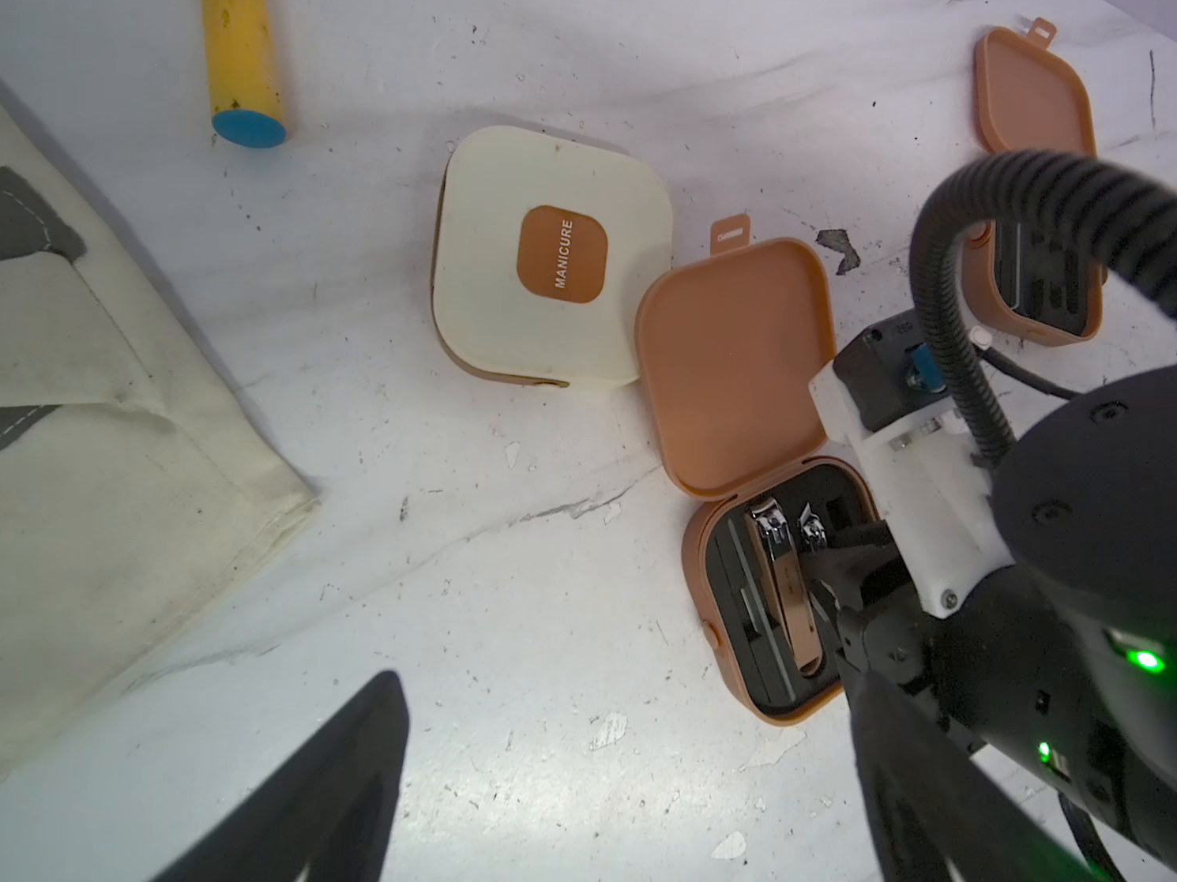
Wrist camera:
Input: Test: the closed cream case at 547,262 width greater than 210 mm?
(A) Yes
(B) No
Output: (B)
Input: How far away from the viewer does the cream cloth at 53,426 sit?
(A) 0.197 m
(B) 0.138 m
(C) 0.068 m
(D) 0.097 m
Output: (A)
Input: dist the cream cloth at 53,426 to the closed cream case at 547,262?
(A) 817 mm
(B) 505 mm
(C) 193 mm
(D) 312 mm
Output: (C)
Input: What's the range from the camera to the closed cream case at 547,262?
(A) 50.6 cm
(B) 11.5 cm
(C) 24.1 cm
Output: (C)
